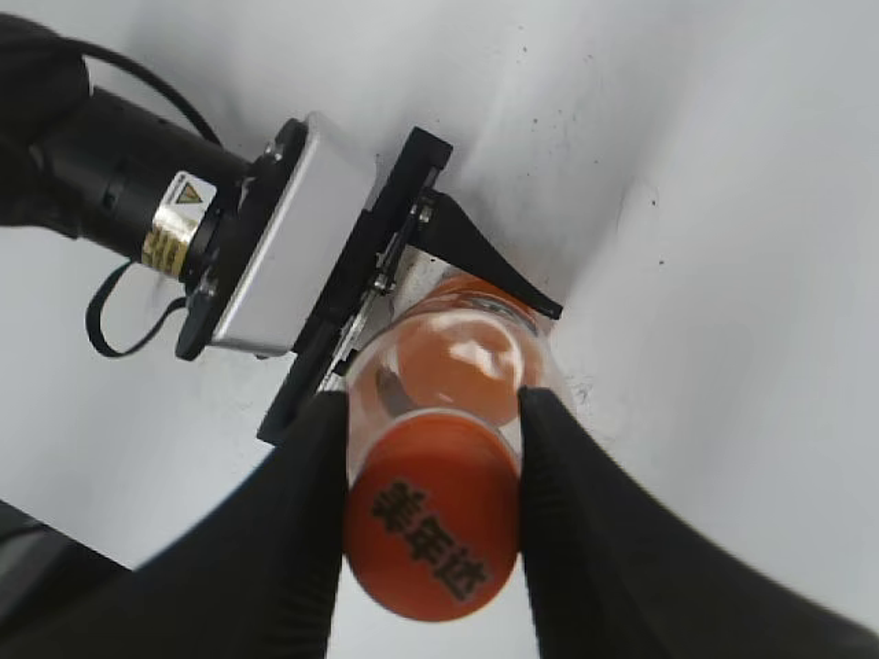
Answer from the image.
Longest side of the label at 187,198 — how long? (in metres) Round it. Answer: It's about 0.04 m long.
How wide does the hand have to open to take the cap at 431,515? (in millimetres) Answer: It measures about 28 mm.
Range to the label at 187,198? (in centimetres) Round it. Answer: Somewhere near 25 cm.
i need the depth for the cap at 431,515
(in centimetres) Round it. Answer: Close to 11 cm.
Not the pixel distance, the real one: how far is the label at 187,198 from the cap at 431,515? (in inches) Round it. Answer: Best guess: 7 in.
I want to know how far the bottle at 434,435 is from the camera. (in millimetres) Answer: It's about 111 mm away.
